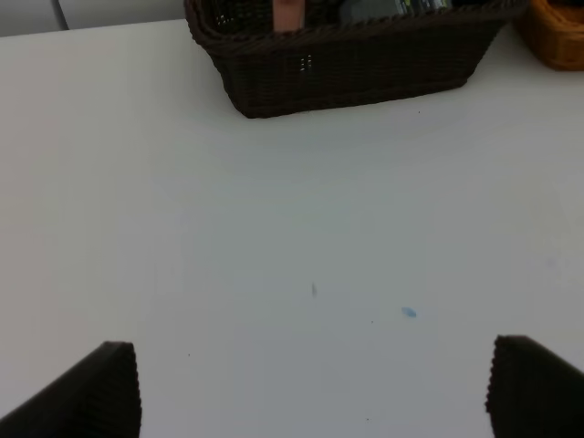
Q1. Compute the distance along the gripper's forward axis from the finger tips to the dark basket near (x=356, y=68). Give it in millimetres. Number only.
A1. 408

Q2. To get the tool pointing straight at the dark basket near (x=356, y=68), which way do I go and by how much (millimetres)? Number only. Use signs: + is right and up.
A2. 52, 8

